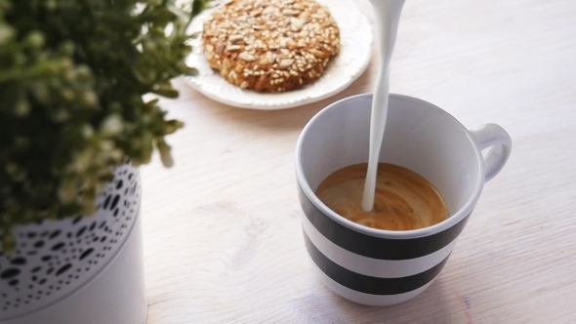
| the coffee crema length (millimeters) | 69 |
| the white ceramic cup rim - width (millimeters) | 84 |
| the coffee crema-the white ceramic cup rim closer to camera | white ceramic cup rim |
